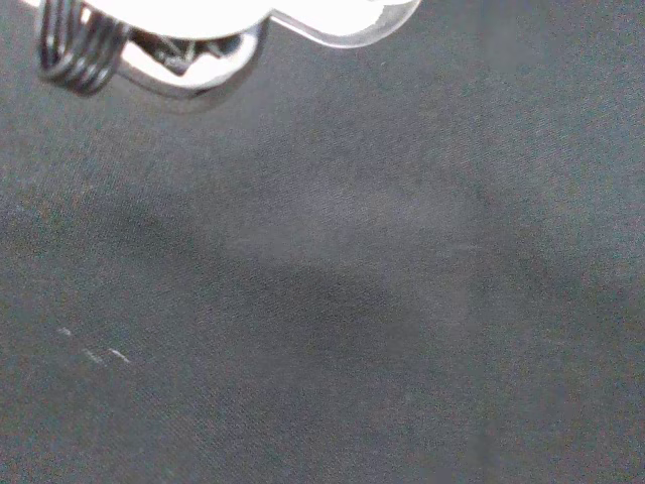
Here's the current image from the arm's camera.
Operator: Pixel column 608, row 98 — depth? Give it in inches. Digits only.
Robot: 9.2
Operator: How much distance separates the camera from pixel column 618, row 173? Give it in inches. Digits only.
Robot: 8.6
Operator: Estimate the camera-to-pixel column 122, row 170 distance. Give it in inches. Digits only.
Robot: 7.2
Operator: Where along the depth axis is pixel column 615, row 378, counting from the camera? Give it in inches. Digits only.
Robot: 7.2
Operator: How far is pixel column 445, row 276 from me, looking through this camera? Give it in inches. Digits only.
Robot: 7.4
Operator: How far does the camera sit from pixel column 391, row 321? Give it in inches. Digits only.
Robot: 7.0
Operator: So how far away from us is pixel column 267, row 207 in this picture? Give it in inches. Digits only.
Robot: 7.3
